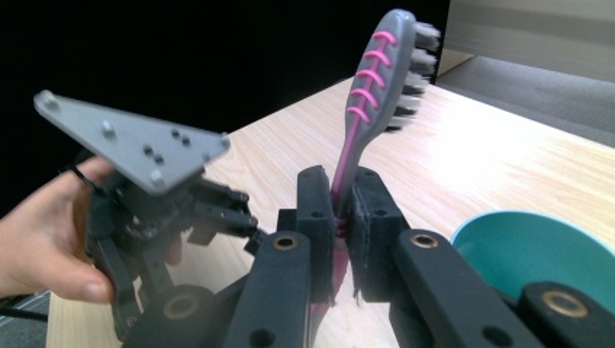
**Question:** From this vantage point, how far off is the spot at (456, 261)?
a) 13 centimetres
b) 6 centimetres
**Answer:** b)

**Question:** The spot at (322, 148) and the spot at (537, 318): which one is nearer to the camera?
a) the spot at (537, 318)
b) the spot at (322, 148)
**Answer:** a)

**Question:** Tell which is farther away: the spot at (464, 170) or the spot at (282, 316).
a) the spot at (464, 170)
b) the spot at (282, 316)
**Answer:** a)

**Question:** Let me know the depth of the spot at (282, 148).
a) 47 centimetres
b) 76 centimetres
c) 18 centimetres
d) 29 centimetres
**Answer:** a)

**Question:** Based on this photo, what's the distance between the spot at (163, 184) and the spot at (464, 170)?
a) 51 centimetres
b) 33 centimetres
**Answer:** b)

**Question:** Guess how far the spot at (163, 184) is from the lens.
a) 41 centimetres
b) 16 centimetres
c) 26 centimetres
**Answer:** b)

